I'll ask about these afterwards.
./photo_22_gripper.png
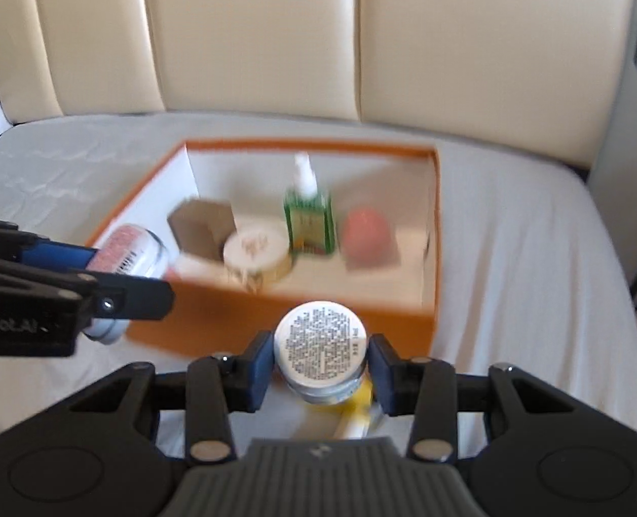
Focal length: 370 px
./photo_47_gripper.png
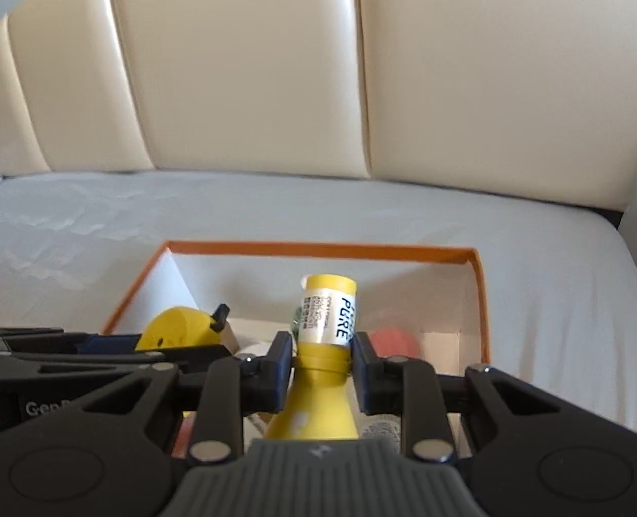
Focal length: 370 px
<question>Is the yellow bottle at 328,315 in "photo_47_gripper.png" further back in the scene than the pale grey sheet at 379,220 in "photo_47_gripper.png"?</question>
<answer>no</answer>
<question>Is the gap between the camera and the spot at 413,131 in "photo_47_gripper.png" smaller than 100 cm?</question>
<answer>yes</answer>
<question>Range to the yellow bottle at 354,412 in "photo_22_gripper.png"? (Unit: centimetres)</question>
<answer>approximately 26.6 cm</answer>
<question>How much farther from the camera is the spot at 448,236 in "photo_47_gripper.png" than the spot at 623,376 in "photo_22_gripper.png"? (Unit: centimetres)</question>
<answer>21.6 cm</answer>
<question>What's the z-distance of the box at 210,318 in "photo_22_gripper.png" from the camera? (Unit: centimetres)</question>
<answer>approximately 26.8 cm</answer>
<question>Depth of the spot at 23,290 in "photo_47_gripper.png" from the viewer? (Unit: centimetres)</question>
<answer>approximately 49.9 cm</answer>
